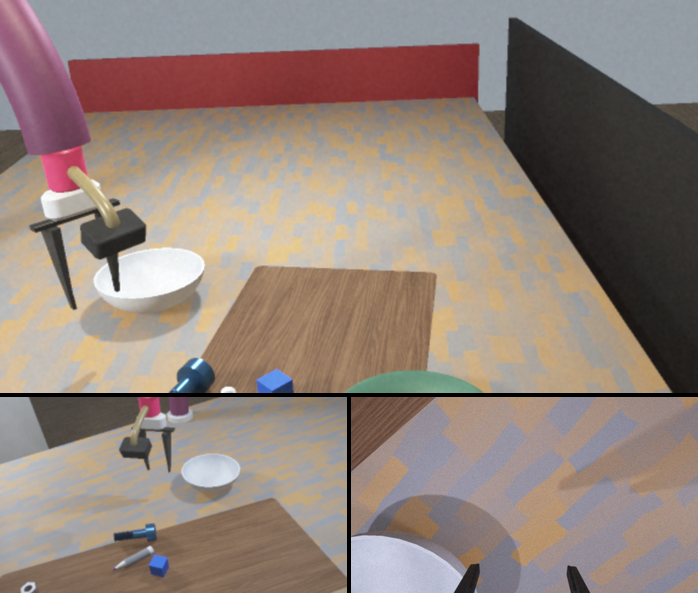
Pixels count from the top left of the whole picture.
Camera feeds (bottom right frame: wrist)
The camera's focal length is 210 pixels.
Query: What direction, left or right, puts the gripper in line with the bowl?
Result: Left
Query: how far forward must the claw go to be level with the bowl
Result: 6.8 centimeters
